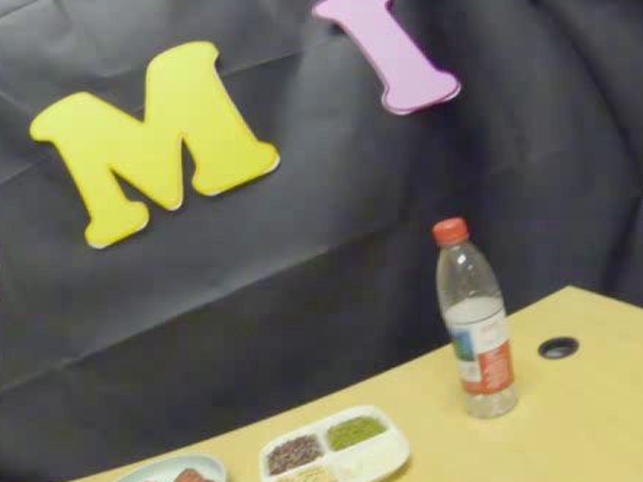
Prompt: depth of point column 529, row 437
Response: 405 mm

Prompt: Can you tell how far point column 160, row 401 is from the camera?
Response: 717 mm

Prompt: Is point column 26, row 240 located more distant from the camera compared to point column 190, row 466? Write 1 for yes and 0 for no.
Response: 1

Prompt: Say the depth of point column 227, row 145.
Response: 780 mm

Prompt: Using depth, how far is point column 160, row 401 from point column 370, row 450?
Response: 425 mm

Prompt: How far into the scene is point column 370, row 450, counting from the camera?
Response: 460 mm

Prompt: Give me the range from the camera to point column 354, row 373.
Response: 802 mm

